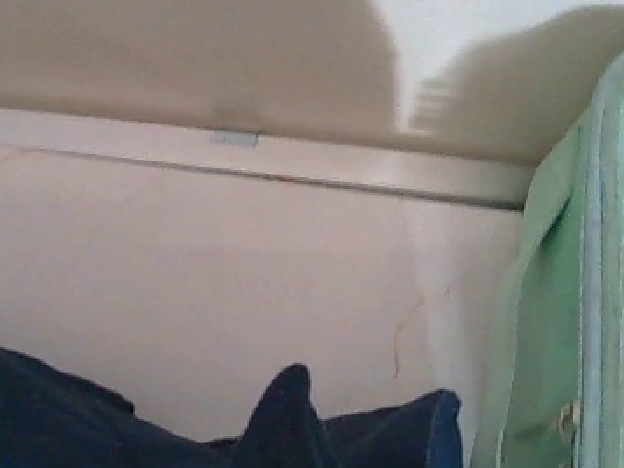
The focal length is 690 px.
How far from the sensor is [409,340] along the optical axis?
0.979ft

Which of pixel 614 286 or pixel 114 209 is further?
pixel 114 209

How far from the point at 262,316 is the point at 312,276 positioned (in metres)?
0.03

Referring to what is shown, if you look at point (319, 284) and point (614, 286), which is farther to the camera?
point (319, 284)

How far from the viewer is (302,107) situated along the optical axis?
0.33m

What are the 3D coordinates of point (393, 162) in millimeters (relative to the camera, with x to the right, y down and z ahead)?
(39, -34, 339)

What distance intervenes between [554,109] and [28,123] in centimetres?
24.5

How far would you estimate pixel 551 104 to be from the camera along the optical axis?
1.017ft

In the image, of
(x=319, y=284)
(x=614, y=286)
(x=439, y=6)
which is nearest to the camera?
(x=614, y=286)

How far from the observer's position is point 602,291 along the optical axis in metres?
0.22

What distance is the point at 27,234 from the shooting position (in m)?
0.31

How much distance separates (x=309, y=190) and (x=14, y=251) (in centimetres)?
13.5

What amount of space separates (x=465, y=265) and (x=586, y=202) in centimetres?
8.5

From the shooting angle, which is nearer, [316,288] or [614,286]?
[614,286]

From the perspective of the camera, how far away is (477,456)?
0.26 metres

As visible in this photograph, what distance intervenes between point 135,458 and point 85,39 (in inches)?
7.17

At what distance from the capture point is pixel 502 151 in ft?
1.12

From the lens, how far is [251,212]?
31.8 centimetres

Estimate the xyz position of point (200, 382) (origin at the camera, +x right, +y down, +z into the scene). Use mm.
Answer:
(-47, 63, 285)

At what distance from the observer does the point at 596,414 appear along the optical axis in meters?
0.20

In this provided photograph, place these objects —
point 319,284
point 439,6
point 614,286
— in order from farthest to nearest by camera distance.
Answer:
point 319,284
point 439,6
point 614,286

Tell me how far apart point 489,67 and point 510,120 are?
0.125 ft

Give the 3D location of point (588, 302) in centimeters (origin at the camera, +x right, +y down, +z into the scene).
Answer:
(8.9, 2.2, 22.2)
